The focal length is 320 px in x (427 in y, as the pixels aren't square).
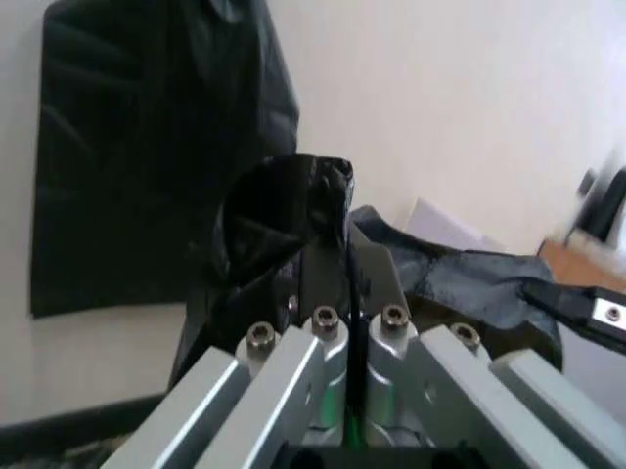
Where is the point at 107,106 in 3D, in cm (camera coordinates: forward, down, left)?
(33.5, -10.5, 21.6)

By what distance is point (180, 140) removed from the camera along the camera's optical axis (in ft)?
1.287

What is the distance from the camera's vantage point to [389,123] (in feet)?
2.076

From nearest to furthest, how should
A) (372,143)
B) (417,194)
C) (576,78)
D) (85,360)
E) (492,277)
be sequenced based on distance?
(492,277) < (85,360) < (372,143) < (417,194) < (576,78)

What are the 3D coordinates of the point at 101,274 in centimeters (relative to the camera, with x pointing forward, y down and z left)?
(38.7, 3.4, 25.7)

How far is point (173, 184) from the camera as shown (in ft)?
1.327

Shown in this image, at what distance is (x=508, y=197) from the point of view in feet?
3.662

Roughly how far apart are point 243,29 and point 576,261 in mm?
1696

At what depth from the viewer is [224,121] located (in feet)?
1.371

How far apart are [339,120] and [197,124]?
25.5cm

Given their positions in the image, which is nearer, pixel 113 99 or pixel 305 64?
pixel 113 99

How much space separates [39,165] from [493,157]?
3.435 ft

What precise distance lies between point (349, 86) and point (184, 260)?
342 mm

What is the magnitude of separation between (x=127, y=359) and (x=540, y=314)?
0.536 meters

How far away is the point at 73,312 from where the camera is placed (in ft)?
1.261

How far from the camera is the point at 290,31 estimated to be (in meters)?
0.449

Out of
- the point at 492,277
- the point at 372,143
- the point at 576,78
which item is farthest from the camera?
the point at 576,78

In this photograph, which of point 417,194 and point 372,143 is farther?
point 417,194

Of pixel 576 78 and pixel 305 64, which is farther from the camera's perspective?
pixel 576 78

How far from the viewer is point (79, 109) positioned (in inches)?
12.70

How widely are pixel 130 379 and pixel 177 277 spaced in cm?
18.1

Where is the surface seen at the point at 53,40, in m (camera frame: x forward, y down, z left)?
(0.296, -0.139, 0.242)

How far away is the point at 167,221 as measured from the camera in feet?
1.365
